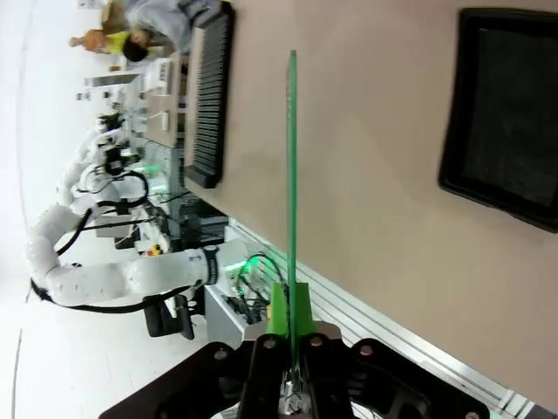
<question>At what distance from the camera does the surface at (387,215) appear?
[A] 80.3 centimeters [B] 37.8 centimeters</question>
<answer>B</answer>
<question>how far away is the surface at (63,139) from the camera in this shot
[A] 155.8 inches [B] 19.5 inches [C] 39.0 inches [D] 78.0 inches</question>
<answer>A</answer>
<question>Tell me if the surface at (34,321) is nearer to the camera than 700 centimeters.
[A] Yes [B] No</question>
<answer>A</answer>
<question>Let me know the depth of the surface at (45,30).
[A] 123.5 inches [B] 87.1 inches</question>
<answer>A</answer>
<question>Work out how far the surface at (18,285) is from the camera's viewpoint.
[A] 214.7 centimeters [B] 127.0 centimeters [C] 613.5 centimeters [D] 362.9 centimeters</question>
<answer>D</answer>
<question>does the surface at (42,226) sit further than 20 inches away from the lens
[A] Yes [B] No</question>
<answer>A</answer>
